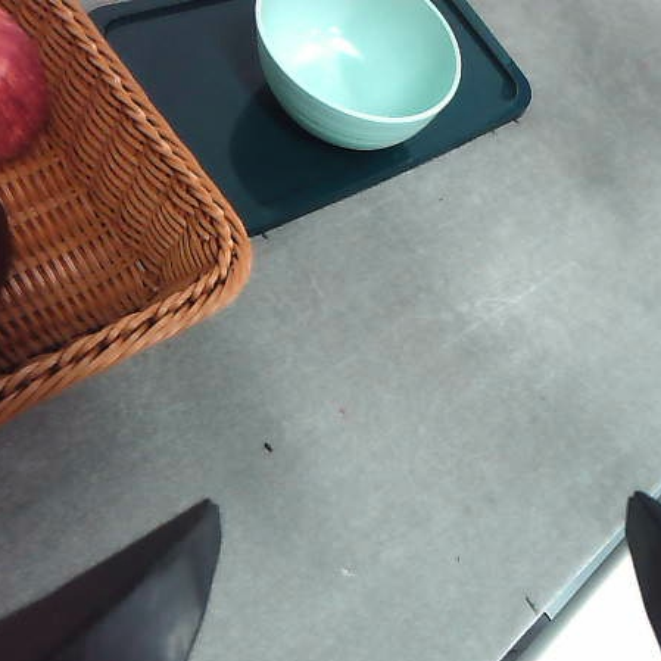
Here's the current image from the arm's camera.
[request] How far sideways must you move the gripper to be aligned with the dark tray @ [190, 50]?
[reply] Left by 14.4 centimetres.
[request] How far sideways must you move the gripper to be aligned with the teal bowl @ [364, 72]?
[reply] Left by 4.2 centimetres.
[request] How far sideways must you move the gripper to be aligned with the basket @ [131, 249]?
[reply] Left by 14.9 centimetres.
[request] how far ahead along the gripper direction is the teal bowl
[reply] 37.5 centimetres.
[request] how much further does the gripper need to advance to be level with the basket
[reply] 22.9 centimetres.
[request] Report the distance the dark tray lies ahead of the fingertips along the gripper's heading.
[reply] 34.0 centimetres.
